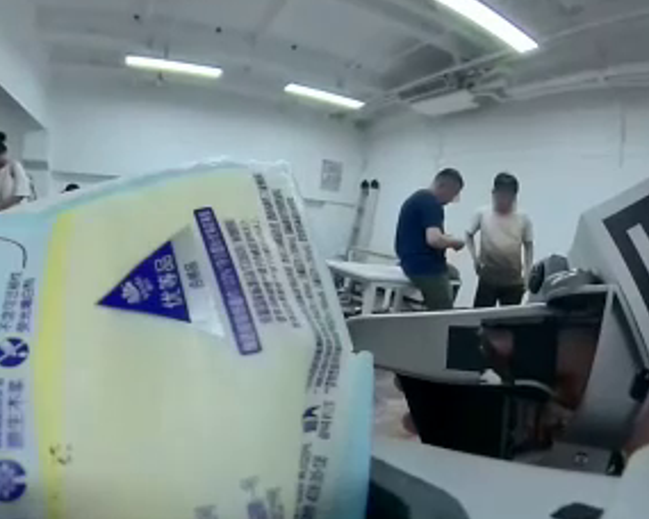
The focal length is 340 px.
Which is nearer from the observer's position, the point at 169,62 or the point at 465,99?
the point at 169,62

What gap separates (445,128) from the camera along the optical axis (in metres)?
5.44

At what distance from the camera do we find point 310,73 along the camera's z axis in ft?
15.61

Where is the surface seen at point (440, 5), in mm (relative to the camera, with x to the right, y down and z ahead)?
(1475, -2651, 3528)

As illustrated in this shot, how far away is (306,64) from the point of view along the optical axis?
468.5 centimetres

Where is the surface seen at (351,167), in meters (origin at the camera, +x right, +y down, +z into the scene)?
(0.562, -1.722, 6.790)

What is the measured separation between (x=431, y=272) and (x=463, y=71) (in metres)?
3.16

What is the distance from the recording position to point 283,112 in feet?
19.17

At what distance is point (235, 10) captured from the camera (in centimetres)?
349.6

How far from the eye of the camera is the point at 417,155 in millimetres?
5885

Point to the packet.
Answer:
(178, 474)

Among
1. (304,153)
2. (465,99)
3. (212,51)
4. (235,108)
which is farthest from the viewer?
(304,153)

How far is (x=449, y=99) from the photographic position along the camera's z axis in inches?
181.44

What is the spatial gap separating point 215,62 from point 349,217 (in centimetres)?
375.4

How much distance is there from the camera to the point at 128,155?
450.5 cm

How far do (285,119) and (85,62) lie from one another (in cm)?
342.0

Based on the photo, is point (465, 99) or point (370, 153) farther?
point (370, 153)

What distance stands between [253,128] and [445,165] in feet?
9.93
